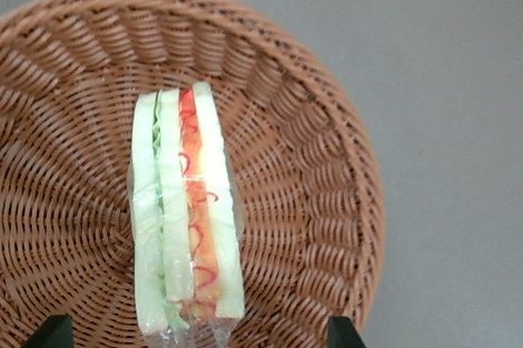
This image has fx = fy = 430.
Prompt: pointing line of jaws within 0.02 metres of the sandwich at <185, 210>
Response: no

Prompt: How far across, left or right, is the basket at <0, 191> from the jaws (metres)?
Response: It's 0.144 metres left.

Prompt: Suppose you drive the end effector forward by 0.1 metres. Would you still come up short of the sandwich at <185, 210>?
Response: no

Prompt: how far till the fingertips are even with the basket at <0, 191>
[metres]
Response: It's 0.130 metres.

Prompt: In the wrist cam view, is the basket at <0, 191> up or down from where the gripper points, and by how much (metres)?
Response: Roughly 0.027 metres up.

